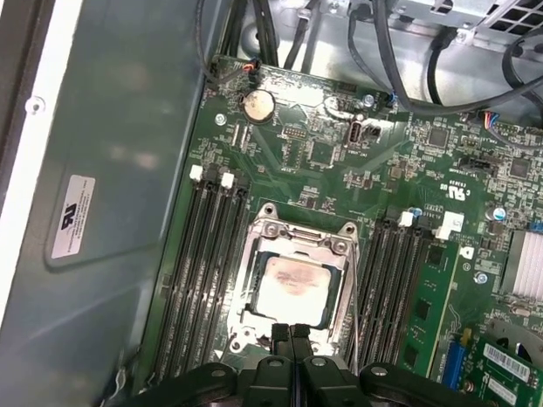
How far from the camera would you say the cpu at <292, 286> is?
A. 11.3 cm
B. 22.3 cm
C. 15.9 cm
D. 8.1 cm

B. 22.3 cm

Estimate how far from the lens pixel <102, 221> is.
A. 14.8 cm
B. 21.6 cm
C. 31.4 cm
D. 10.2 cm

A. 14.8 cm

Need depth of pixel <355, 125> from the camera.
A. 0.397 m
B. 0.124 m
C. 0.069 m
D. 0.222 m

D. 0.222 m

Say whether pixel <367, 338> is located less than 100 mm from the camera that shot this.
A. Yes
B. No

B. No

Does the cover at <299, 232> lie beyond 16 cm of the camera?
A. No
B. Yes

B. Yes

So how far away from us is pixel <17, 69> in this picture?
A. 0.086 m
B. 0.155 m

A. 0.086 m

